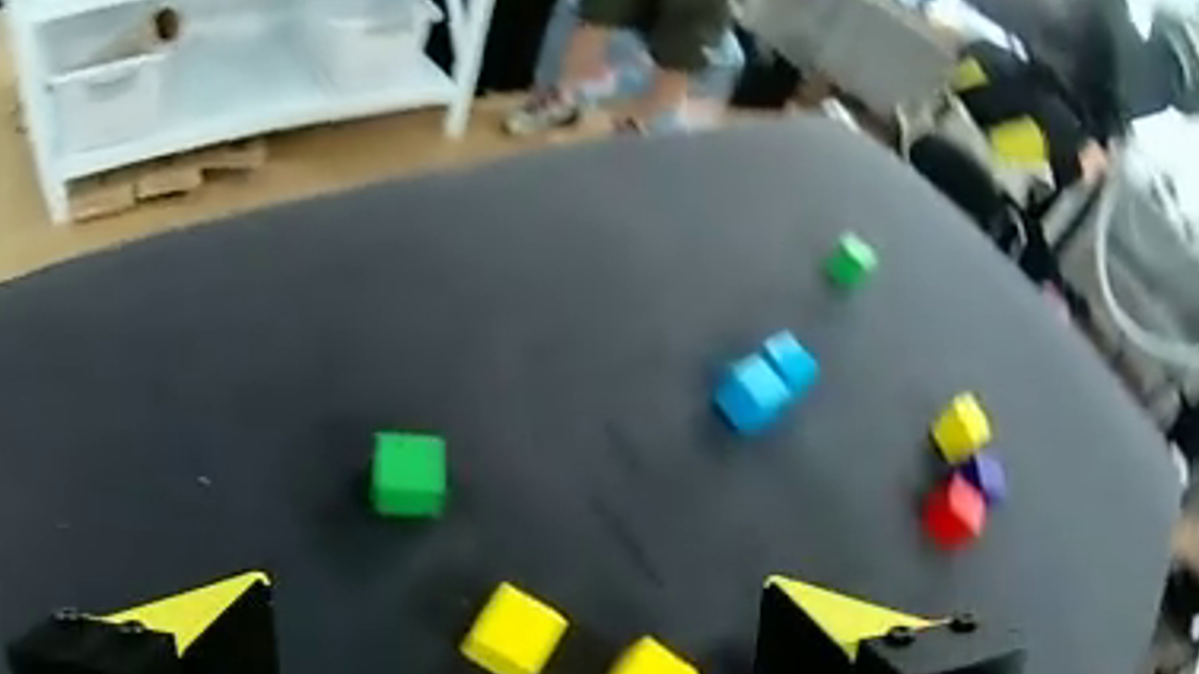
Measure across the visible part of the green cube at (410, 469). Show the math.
True span ≈ 3.9 cm
Opposite edges: (410, 433), (410, 516)
Apparent span = 516 − 433 = 83 px
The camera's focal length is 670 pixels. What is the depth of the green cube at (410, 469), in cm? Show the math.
Depth = focal length × true span ÷ apparent span = 670 × 3.9 ÷ 83 = 31.5 cm
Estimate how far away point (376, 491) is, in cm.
29.5
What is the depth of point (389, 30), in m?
1.496
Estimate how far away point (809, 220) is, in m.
0.586
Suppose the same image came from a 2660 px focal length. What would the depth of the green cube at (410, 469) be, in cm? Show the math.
Depth = focal length × true span ÷ apparent span = 2660 × 3.9 ÷ 83 = 125.0 cm
